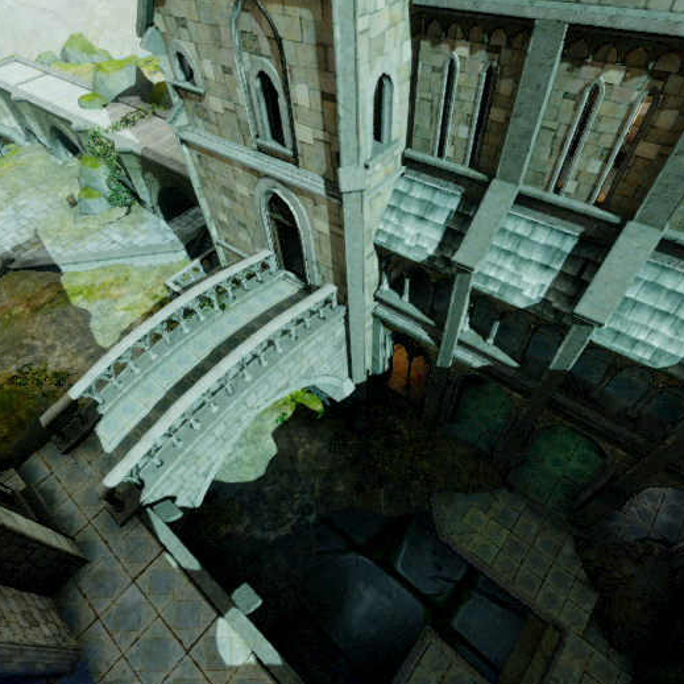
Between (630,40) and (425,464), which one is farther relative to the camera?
(425,464)

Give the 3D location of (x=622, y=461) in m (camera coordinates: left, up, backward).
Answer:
(-8.41, -3.62, -13.14)

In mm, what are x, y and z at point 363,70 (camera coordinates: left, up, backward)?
(-451, 6092, -9557)

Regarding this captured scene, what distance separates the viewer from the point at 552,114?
375 inches

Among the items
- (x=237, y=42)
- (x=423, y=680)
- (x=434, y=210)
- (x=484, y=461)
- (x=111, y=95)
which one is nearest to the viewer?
(x=237, y=42)

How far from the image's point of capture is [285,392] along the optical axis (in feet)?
47.2

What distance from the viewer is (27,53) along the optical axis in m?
70.6

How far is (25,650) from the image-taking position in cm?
759

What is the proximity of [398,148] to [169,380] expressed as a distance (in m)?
9.83

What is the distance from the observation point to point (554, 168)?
10244mm

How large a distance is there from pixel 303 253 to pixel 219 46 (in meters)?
6.08

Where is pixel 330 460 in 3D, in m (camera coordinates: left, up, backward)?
(0.55, -5.13, -18.17)

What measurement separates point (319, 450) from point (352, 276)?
8618 millimetres

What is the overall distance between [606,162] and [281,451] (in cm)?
1510

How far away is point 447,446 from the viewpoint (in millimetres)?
18039

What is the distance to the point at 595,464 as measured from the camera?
17417mm

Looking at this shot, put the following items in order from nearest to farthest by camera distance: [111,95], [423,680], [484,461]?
[423,680] → [484,461] → [111,95]

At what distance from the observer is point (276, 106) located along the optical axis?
622 inches

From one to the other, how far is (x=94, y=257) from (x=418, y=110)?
2233 cm

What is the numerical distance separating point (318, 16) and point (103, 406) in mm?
11629

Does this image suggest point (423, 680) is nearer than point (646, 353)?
No

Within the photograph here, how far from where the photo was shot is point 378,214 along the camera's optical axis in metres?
13.1

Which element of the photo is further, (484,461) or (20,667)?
(484,461)
